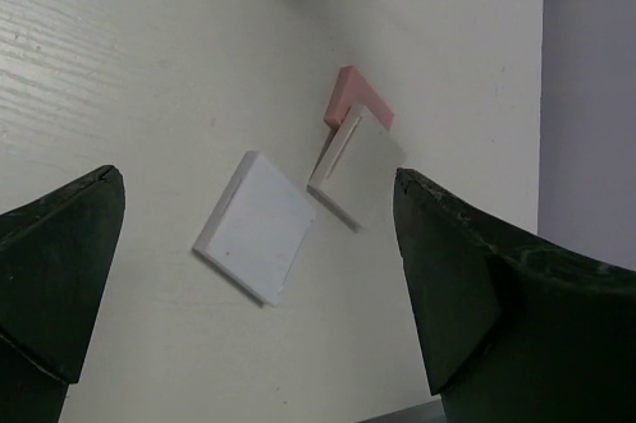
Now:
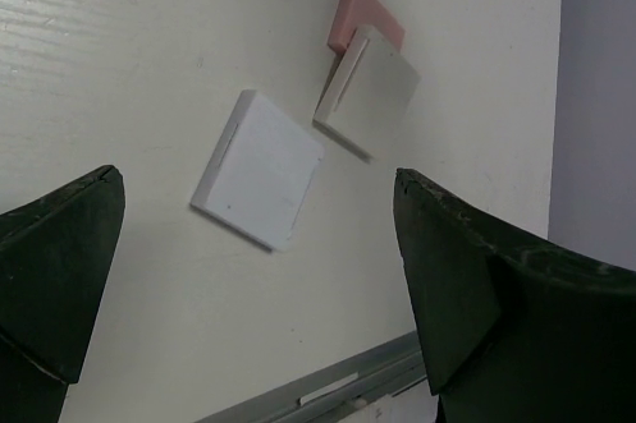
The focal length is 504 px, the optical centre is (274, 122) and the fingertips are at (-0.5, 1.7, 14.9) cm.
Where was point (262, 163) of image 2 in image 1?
[260, 218]
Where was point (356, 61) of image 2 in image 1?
[349, 135]
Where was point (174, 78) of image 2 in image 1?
[189, 133]
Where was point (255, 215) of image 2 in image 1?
[250, 266]
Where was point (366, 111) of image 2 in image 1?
[356, 182]
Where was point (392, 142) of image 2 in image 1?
[379, 215]
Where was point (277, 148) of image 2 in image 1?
[274, 206]
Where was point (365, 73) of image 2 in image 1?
[356, 147]
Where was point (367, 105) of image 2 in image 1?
[358, 177]
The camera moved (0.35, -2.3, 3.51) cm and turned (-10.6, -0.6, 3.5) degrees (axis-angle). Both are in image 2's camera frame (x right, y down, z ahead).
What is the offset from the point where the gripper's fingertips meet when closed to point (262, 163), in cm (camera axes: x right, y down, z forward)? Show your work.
Same point in image 1: (260, 218)
Lens distortion: small
Without the rotation = (260, 218) rotated by (10.6, 0.6, -3.5) degrees = (268, 124)
Disparity in y = 124 − 163 = -39 px
Pixels from centre = 124 − 122 = 2 px
Depth = (focal length × move down − pixels from centre × move ahead) / disparity = (504 × (-2.3) − 2 × 3.51) / (-39) = (-1159.2 − 7.02) / (-39) = -1166.22 / (-39) = 29.9 cm
Right of the camera = (x − centre x) × depth / focal length = (262 − 274) × 29.9 / 504 = -0.7 cm
Down from the camera = (y − centre y) × depth / focal length = (163 − 122) × 29.9 / 504 = 2.4 cm
Offset = (right, down, depth) − fingertips = (-0.7, 2.4, 29.9) − (-0.5, 1.7, 14.9) = (-0.2, 0.7, 15.0) cm
Would closing now pinch that exact spot? no
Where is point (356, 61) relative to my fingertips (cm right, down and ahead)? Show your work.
Same point in image 1: (349, 135)
Lens distortion: small
Without the rotation = (349, 135) rotated by (10.6, 0.6, -3.5) degrees = (353, 36)
Disparity in y = 36 − 61 = -25 px
Pixels from centre = 36 − 122 = -86 px
Depth = (focal length × move down − pixels from centre × move ahead) / disparity = (504 × (-2.3) − (-86) × 3.51) / (-25) = (-1159.2 − (-301.86)) / (-25) = -857.34 / (-25) = 34.3 cm
Right of the camera = (x − centre x) × depth / focal length = (356 − 274) × 34.3 / 504 = 5.6 cm
Down from the camera = (y − centre y) × depth / focal length = (61 − 122) × 34.3 / 504 = -4.2 cm
Offset = (right, down, depth) − fingertips = (5.6, -4.2, 34.3) − (-0.5, 1.7, 14.9) = (6.1, -5.9, 19.4) cm
Would closing now pinch that exact spot? no
